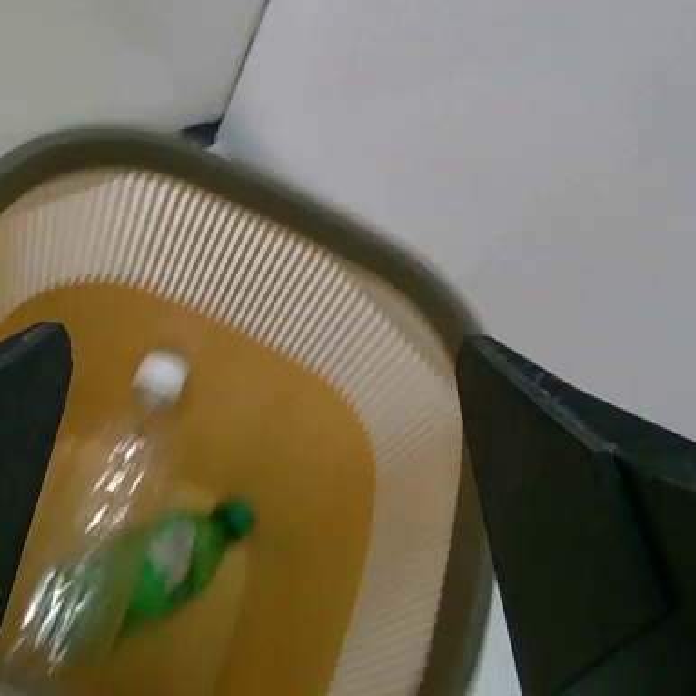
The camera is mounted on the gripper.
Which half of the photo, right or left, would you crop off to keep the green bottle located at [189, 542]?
Right

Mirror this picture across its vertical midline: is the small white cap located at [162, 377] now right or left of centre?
Right

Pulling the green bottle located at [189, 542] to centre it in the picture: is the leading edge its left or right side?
Right

